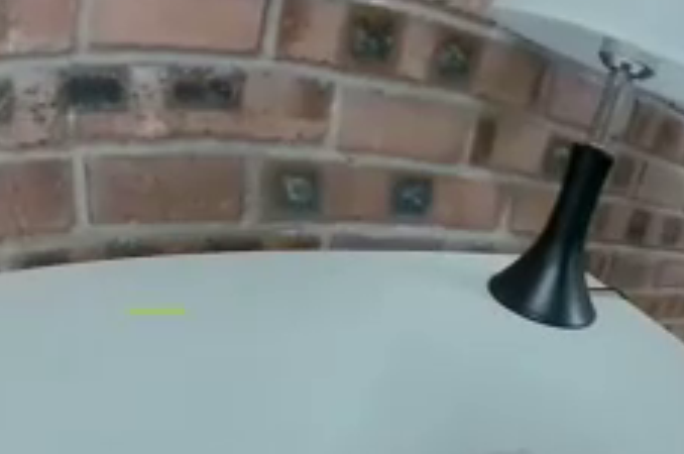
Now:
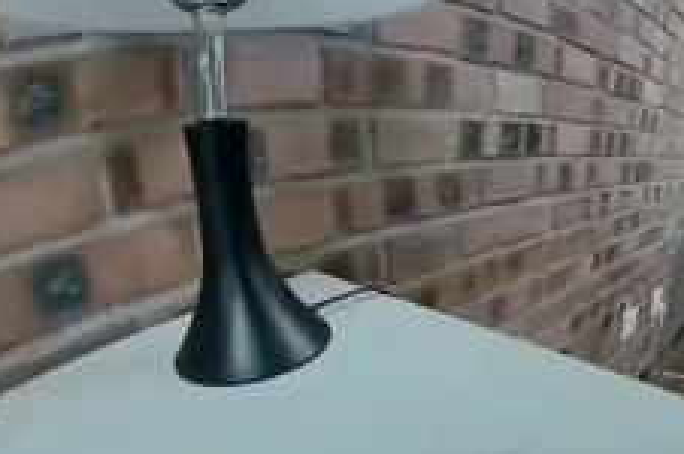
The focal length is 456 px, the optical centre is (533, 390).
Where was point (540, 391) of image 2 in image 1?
out of view
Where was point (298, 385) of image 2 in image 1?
[568, 339]
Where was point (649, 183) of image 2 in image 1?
out of view
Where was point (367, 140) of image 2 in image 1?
[636, 176]
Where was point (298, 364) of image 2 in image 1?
[571, 326]
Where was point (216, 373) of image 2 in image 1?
[520, 305]
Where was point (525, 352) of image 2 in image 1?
out of view
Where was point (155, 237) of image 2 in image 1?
[483, 190]
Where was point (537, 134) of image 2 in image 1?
out of view
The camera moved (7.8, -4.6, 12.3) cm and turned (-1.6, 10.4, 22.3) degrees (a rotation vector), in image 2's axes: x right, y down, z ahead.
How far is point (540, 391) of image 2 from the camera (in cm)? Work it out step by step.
Same point in image 1: out of view, so can't triangulate
Depth ≈ 24.0 cm
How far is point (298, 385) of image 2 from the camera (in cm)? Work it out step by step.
Same point in image 1: (568, 339)
Lens distortion: too large to triangulate
Depth ≈ 22.7 cm
